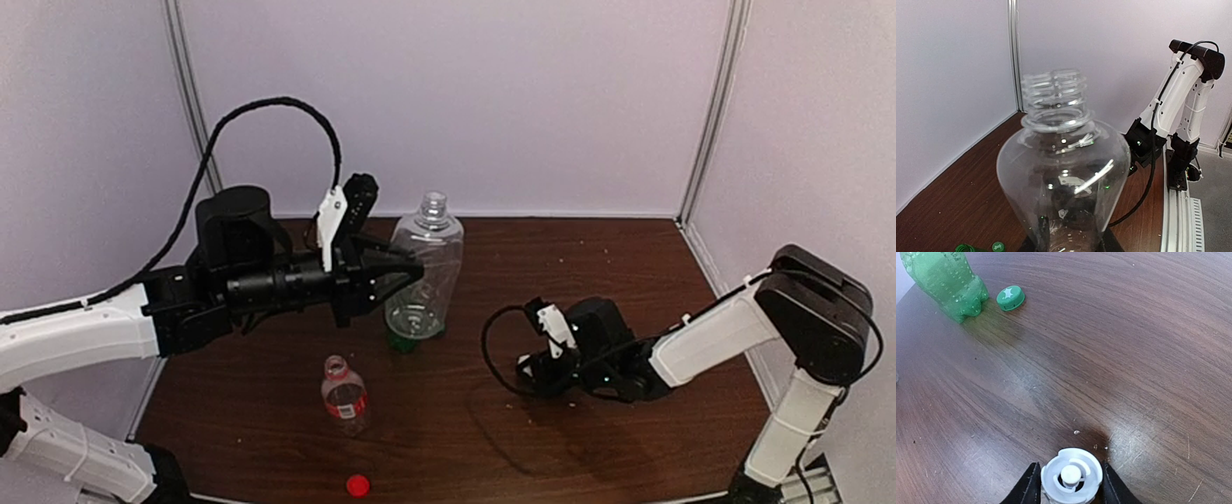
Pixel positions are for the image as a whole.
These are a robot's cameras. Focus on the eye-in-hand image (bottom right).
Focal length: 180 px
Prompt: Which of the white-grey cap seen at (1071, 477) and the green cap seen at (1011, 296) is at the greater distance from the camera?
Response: the green cap

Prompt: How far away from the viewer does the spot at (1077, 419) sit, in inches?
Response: The camera is 4.6 inches from the spot at (1077, 419).

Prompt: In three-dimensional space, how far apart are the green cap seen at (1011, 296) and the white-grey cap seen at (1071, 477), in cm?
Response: About 17.0 centimeters, straight-line.

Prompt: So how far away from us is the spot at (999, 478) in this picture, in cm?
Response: The camera is 10.8 centimeters from the spot at (999, 478).

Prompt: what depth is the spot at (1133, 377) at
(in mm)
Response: I'd estimate 120 millimeters.

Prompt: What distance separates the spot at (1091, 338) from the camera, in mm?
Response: Maybe 140 millimeters.

